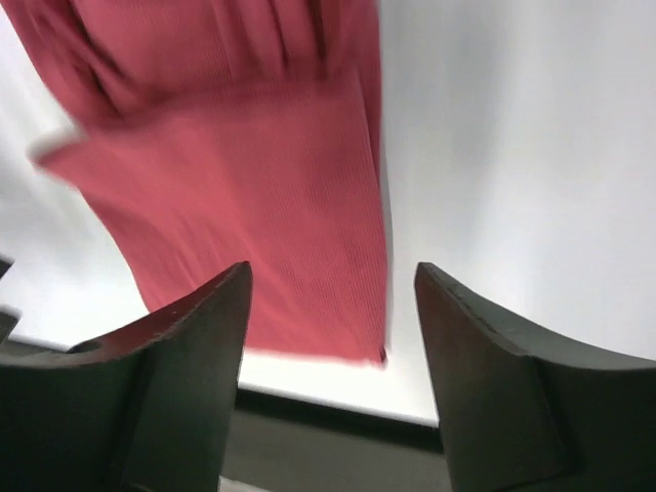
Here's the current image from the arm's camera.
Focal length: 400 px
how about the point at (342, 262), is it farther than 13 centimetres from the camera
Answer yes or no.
yes
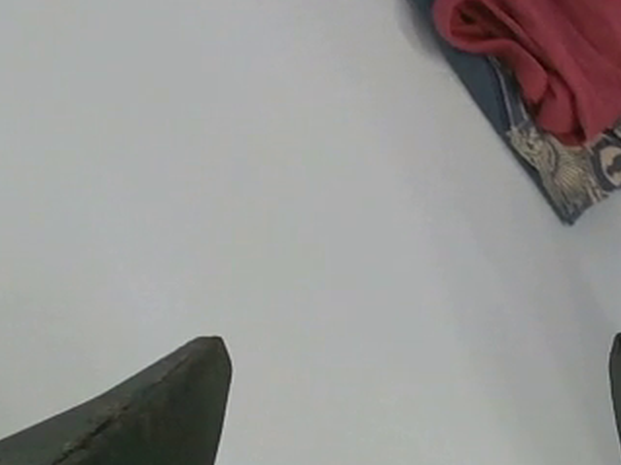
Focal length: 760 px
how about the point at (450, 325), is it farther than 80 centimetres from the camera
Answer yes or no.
no
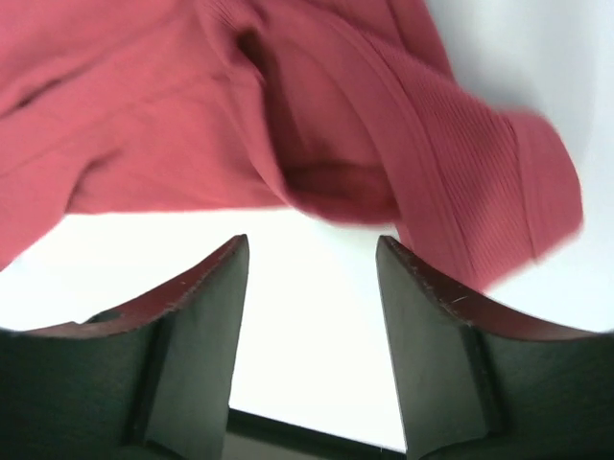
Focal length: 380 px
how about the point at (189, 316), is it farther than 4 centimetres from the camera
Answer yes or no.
yes
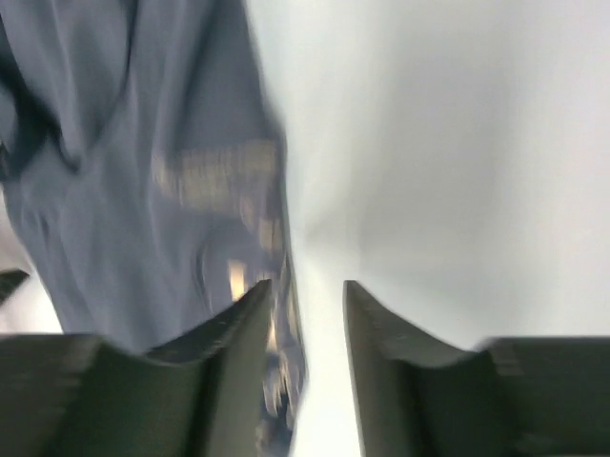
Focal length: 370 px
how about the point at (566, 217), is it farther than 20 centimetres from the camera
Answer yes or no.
no
